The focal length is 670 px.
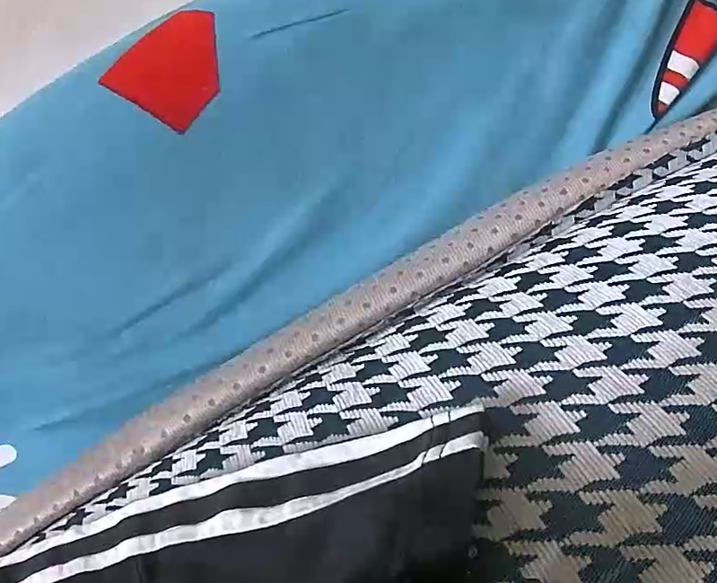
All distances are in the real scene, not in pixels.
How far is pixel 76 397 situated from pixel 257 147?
0.463ft

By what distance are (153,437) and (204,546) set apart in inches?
3.17

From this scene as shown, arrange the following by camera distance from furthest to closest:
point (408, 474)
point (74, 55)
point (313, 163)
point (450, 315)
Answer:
point (74, 55), point (313, 163), point (450, 315), point (408, 474)

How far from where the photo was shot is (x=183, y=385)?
11.88 inches

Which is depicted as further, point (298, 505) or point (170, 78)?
point (170, 78)

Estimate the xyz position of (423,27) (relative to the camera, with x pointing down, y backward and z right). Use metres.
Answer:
(-0.132, -0.313, 0.027)

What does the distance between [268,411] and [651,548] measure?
163mm

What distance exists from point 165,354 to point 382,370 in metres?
0.107

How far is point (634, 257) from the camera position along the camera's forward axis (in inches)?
9.90

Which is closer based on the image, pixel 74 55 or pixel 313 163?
pixel 313 163

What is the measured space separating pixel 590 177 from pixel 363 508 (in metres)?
0.197

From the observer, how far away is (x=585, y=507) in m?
0.167

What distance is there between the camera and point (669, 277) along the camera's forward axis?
0.231 m

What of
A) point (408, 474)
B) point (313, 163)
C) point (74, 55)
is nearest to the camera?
point (408, 474)

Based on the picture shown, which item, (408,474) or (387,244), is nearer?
(408,474)

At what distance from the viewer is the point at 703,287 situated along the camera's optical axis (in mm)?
219

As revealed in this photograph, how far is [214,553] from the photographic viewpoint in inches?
8.17

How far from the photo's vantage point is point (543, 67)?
1.055 ft

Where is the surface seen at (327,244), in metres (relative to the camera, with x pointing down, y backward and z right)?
(-0.022, -0.311, -0.014)

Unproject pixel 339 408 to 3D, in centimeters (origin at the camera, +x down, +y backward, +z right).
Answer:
(4.3, -24.8, -0.7)

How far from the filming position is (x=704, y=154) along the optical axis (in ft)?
0.981

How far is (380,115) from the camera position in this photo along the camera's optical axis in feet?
1.022

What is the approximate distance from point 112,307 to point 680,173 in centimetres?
27.3
